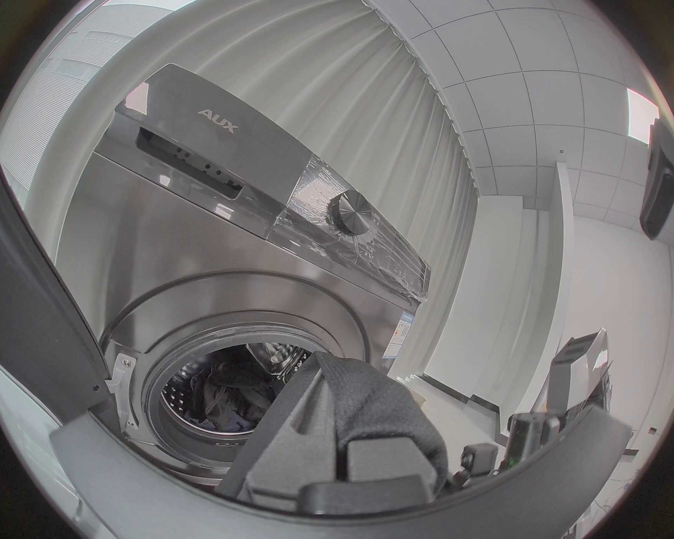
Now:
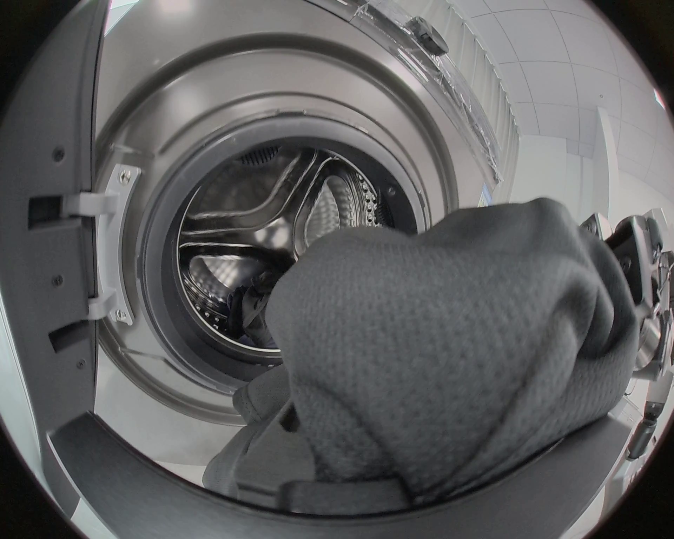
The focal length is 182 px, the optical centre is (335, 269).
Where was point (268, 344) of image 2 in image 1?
[224, 427]
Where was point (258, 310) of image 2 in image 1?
[217, 400]
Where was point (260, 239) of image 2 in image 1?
hidden
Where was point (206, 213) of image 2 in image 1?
hidden
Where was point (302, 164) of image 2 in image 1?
hidden
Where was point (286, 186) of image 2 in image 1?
hidden
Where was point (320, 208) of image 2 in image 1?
hidden
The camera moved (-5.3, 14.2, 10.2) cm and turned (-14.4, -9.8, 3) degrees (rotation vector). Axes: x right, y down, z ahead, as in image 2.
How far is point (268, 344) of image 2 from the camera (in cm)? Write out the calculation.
In image 1: (224, 427)
Lens distortion: too large to triangulate
Estimated depth ≈ 26.5 cm
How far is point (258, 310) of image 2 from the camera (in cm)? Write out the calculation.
In image 1: (217, 400)
Lens distortion: too large to triangulate
Estimated depth ≈ 31.2 cm
